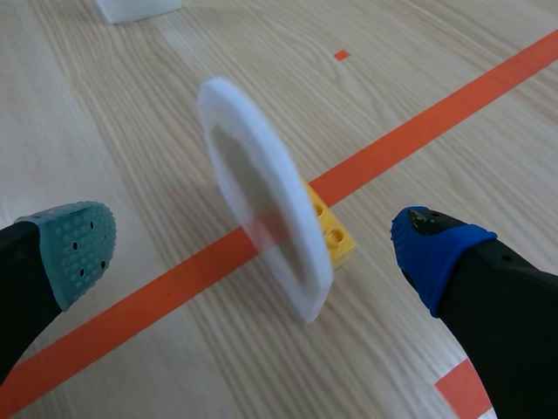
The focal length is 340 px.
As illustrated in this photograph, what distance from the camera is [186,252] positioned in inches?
7.41

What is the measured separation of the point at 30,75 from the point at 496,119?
13.47 inches

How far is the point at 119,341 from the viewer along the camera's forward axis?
16.9 centimetres

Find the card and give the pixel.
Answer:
(253, 175)

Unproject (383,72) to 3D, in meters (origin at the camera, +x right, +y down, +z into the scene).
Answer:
(0.069, -0.094, 0.238)

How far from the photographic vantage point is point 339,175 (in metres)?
0.202

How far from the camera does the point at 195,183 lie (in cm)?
20.8

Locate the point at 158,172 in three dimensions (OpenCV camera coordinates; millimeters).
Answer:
(-79, -22, 214)

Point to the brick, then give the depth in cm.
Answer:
(331, 233), 16.6 cm

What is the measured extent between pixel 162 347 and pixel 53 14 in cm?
31.3

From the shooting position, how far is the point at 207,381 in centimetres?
15.8

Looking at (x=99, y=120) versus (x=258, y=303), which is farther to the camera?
(x=99, y=120)

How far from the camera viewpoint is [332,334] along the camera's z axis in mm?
163

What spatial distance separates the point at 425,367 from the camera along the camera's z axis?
0.503 ft

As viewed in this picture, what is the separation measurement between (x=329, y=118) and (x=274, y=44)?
0.276ft

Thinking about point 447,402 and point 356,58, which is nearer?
point 447,402

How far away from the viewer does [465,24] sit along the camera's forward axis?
0.833 ft

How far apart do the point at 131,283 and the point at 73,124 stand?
5.19 inches

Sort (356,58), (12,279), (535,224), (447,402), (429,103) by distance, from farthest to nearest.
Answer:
1. (356,58)
2. (429,103)
3. (535,224)
4. (447,402)
5. (12,279)
